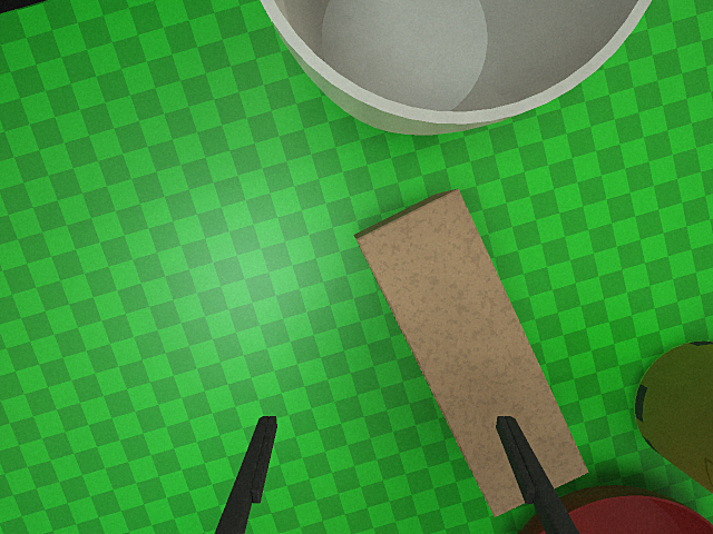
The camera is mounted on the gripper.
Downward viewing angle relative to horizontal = 83 deg
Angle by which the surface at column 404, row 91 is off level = 0 deg
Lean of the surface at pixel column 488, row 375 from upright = 90 deg
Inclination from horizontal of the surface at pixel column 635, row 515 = 0 deg
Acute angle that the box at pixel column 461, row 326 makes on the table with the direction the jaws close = 64 deg
